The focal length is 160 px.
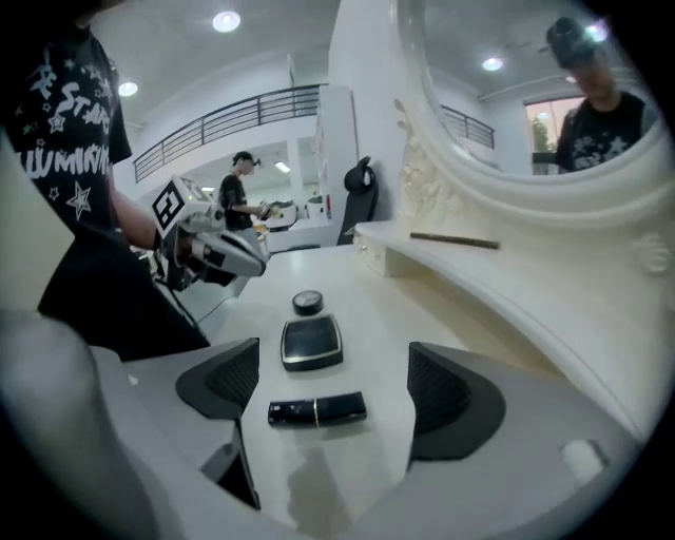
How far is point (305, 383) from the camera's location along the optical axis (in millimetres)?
133

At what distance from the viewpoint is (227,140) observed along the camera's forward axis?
233.6 cm

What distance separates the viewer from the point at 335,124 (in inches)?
39.95

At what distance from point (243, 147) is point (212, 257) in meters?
3.583

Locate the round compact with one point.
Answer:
(307, 302)

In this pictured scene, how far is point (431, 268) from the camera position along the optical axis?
0.517 ft

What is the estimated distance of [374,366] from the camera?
144 millimetres

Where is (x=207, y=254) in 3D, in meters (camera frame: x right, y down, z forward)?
(-0.164, -0.015, 0.173)

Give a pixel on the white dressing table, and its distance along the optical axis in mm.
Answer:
(444,300), 225 mm

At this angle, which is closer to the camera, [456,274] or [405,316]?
[456,274]

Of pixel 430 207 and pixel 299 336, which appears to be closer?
pixel 299 336

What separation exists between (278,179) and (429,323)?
3264 millimetres

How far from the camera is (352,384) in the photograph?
0.421 ft

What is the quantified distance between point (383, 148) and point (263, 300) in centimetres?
80.3

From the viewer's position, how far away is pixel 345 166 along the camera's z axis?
113.0 cm

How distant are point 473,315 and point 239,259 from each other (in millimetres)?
332

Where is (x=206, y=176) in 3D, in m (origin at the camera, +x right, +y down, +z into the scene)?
(-2.765, -1.927, 2.610)

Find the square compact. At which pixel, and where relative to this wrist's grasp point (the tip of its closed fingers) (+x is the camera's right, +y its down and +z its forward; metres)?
(311,343), offset (-0.017, 0.029, 0.052)

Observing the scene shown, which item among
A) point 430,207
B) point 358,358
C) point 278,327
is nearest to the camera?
point 358,358

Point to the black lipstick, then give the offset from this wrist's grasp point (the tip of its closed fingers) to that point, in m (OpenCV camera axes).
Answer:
[315,410], offset (-0.007, 0.052, -0.015)

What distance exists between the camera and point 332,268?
40.2 cm
